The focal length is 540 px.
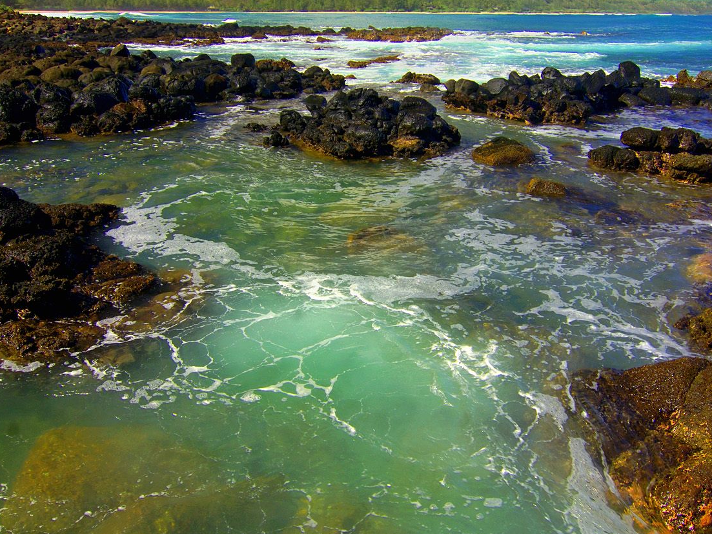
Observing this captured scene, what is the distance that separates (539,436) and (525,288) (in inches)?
127

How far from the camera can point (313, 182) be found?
13.5 m

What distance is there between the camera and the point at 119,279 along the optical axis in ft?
27.3

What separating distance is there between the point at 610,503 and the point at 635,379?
170 centimetres

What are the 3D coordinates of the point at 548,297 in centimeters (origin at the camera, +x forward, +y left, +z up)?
(811, -291, -45)

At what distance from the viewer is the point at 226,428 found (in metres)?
5.66

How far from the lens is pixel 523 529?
15.1 ft

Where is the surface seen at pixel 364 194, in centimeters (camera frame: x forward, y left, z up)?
(1267, -20, 172)

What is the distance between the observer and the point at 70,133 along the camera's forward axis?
17622mm

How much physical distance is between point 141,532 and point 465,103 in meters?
21.0

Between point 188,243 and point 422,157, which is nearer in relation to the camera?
point 188,243

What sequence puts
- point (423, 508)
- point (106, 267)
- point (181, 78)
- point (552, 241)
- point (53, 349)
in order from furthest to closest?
1. point (181, 78)
2. point (552, 241)
3. point (106, 267)
4. point (53, 349)
5. point (423, 508)

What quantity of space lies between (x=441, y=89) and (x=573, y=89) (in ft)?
22.3

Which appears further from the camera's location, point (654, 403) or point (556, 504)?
point (654, 403)

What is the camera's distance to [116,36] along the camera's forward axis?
47.7 metres

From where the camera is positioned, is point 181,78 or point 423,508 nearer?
point 423,508

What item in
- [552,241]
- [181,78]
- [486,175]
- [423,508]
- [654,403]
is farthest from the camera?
[181,78]

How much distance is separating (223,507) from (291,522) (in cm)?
61

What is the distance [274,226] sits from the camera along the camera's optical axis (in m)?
10.6

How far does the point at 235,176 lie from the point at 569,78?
17.8 metres

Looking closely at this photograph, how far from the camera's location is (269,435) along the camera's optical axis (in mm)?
5575

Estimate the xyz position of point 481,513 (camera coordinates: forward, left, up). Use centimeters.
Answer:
(473, -109, -213)

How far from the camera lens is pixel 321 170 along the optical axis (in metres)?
14.5
